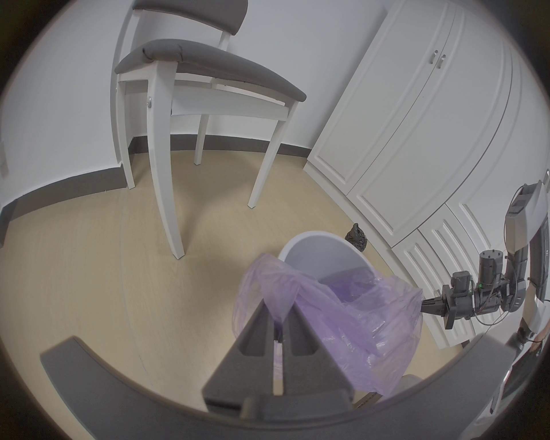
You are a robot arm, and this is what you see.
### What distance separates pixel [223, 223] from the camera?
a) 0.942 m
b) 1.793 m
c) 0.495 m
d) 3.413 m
c) 0.495 m

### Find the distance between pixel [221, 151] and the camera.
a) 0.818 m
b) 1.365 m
a) 0.818 m

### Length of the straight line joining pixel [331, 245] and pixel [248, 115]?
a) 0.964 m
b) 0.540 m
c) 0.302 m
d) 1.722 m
c) 0.302 m

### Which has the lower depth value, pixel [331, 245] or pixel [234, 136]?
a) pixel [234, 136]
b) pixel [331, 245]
b) pixel [331, 245]

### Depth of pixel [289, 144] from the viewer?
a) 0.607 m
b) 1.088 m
b) 1.088 m

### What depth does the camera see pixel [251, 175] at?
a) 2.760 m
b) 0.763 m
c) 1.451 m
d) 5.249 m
b) 0.763 m

